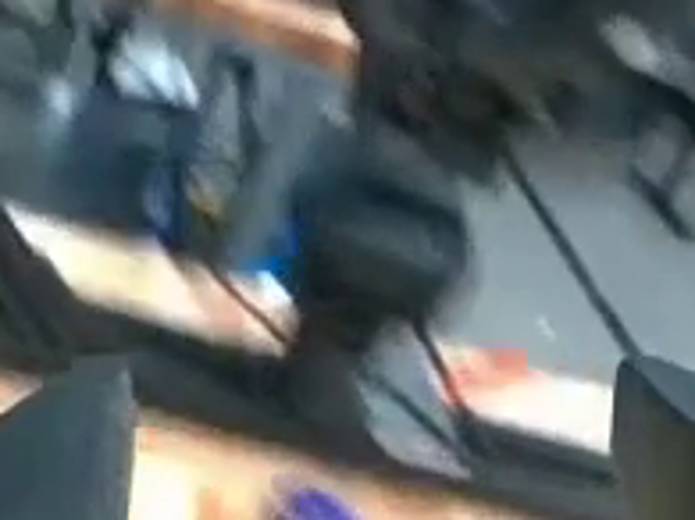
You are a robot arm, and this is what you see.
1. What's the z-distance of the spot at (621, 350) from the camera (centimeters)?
Estimated at 310.9 cm.
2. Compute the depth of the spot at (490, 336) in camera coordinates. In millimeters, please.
Maybe 2903 mm.
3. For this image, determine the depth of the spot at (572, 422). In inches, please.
29.4 in from the camera.
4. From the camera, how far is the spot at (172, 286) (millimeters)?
Close to 714 mm.
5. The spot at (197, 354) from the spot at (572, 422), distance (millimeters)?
Looks like 254 mm.
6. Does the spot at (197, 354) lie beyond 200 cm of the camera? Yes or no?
no
